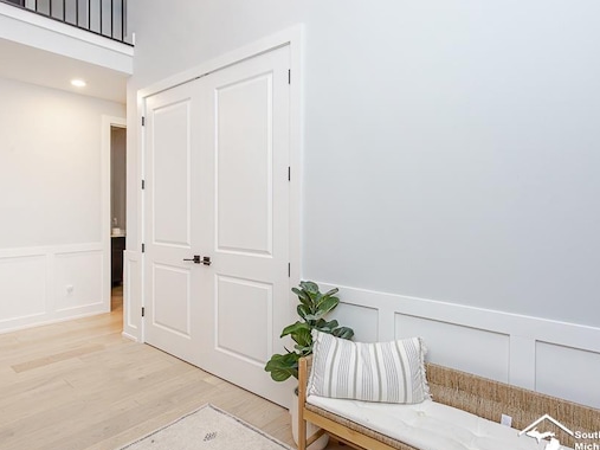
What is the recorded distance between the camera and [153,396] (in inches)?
99.7

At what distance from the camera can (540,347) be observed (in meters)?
1.60

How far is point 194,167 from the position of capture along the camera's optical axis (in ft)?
9.83

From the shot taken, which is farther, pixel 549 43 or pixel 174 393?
pixel 174 393

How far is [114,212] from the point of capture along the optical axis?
6314 mm

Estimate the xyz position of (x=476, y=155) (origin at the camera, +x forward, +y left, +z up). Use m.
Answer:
(1.72, -0.79, 0.31)

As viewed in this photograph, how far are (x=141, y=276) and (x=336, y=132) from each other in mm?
2463

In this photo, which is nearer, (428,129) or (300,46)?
(428,129)

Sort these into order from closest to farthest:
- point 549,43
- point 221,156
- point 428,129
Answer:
point 549,43 → point 428,129 → point 221,156

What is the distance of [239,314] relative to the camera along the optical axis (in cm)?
269

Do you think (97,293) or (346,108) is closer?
(346,108)

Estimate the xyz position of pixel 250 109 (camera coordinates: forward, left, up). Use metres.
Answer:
(2.56, 0.35, 0.80)

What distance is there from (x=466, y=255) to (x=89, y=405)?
2.49 m

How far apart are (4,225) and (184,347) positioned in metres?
2.40

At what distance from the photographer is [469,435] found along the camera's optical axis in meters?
1.49

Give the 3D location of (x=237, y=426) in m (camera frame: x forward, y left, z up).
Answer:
(2.19, 0.38, -1.21)

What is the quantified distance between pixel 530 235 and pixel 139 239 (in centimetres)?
320

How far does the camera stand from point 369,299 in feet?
6.74

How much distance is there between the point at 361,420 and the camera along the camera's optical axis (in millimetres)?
1591

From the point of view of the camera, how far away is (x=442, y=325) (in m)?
1.84

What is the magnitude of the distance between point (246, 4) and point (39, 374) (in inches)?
126

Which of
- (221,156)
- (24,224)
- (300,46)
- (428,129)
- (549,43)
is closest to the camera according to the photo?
(549,43)

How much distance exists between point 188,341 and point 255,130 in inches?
72.4
